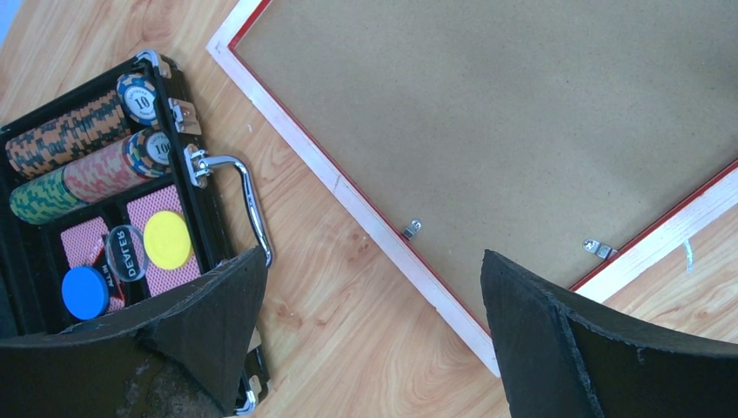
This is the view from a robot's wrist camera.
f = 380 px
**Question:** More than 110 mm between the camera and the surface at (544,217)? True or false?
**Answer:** True

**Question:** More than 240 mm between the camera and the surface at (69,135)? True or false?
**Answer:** True

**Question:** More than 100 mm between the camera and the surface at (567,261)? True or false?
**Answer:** True

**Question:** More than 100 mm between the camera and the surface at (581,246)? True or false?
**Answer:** True

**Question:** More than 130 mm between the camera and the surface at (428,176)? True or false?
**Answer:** True

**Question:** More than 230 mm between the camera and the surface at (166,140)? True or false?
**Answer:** True

